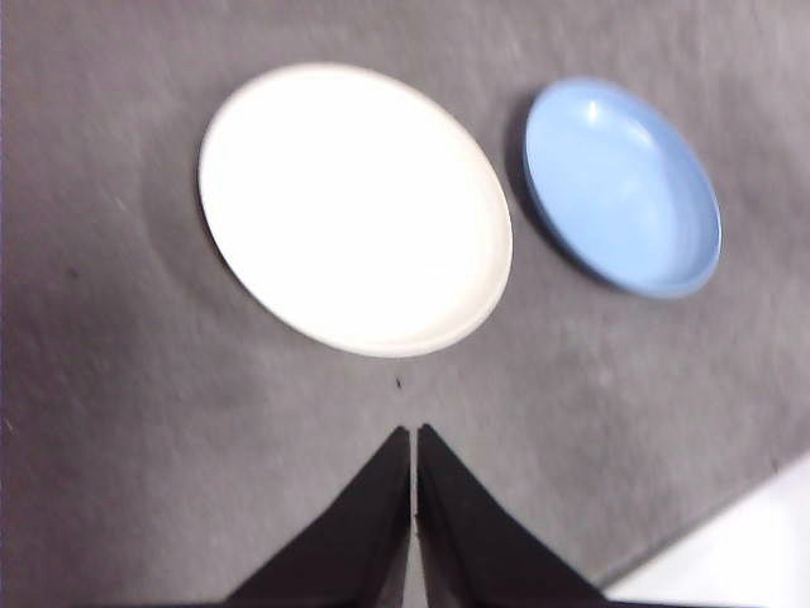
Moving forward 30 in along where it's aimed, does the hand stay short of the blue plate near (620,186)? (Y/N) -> N
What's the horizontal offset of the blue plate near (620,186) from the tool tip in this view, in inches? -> right 6.9
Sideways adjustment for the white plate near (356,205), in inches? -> left 1.5
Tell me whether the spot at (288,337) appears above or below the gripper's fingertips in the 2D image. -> above
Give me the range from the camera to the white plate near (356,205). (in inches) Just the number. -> 14.8
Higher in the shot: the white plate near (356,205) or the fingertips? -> the white plate near (356,205)
